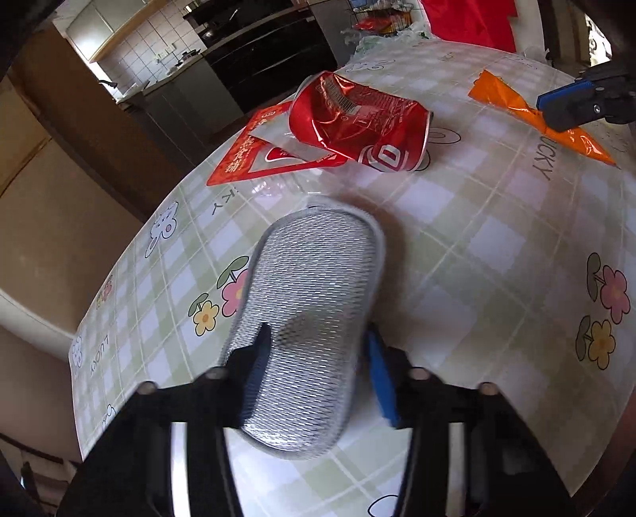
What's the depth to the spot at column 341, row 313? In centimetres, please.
12.3 centimetres
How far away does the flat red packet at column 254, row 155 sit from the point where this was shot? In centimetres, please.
19.4 centimetres
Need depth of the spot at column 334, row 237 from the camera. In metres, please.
0.148 metres
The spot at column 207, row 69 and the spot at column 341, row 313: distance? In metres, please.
2.125 metres
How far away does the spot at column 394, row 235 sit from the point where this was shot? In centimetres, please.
15.4 centimetres
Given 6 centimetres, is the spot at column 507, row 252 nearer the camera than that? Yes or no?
no
